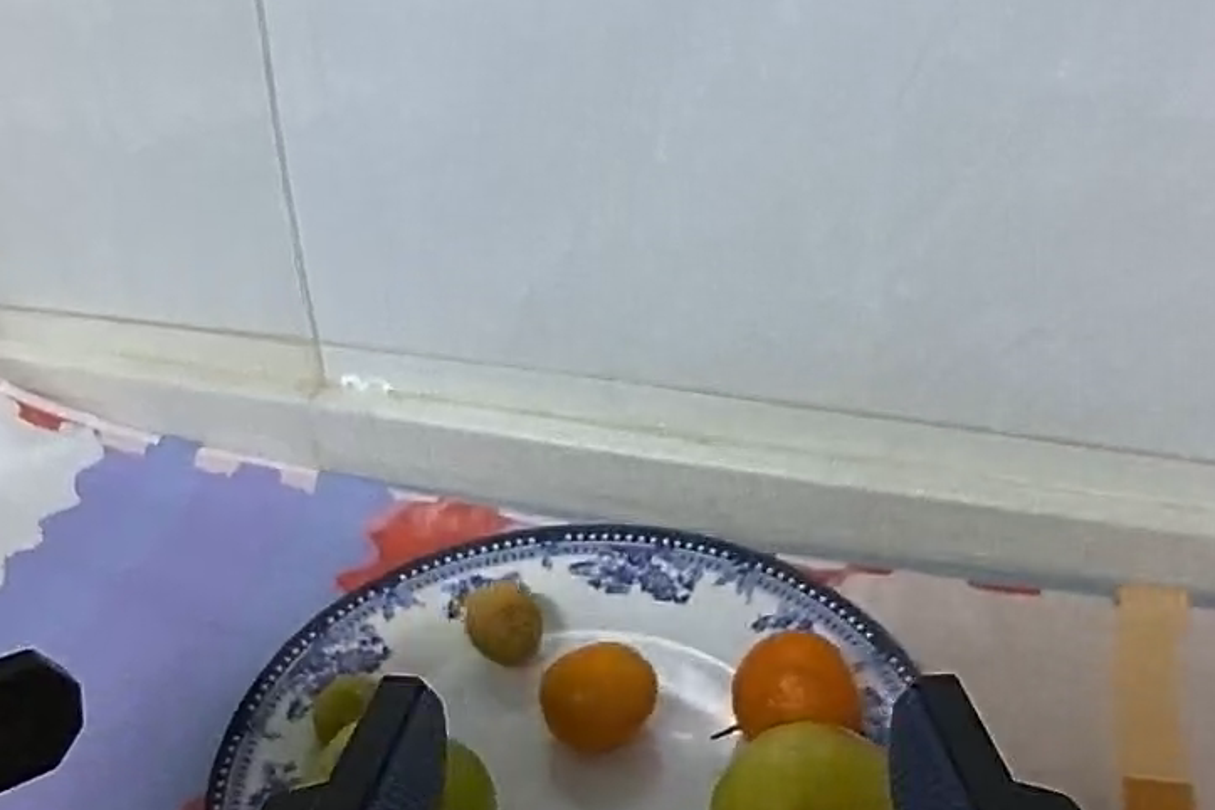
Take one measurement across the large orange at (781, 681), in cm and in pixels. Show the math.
Physical span ~ 3.5 cm
Endpoints: (732, 684), (853, 679)
Apparent span = sqrt((853 - 732)**2 + (684 - 679)**2) = 121 px
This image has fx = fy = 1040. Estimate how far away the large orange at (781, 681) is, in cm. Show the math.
Distance from the camera = focal length * physical span / apparent span = 1040 * 3.5 / 121 = 30.1 cm
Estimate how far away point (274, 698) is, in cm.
30.5
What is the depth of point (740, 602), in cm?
34.6
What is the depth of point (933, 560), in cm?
35.4
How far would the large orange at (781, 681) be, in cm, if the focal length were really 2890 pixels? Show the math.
Distance from the camera = focal length * physical span / apparent span = 2890 * 3.5 / 121 = 83.6 cm
